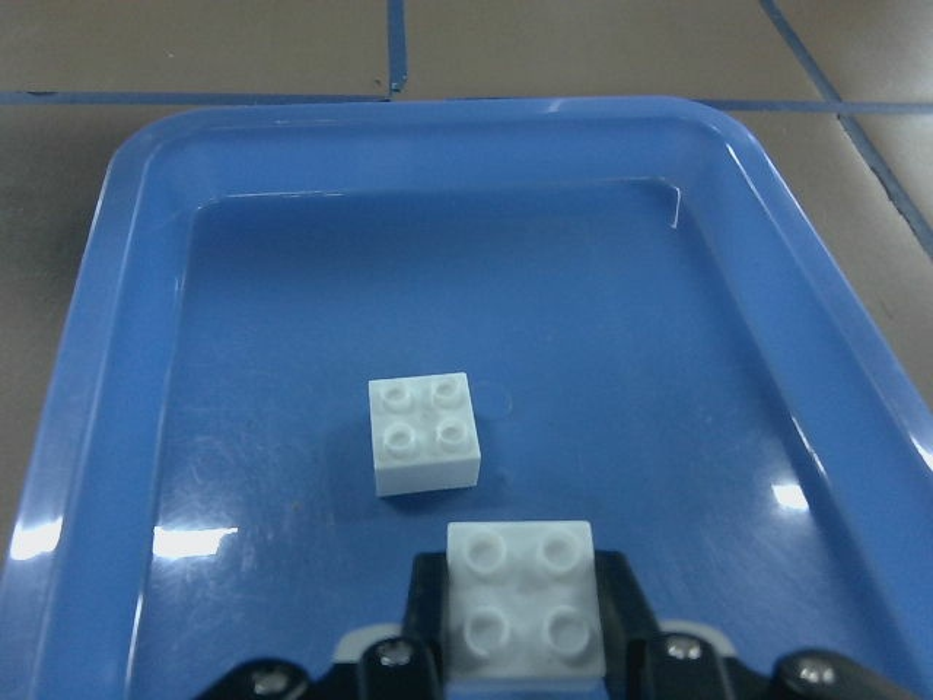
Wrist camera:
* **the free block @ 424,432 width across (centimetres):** 3.1
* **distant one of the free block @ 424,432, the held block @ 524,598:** free block
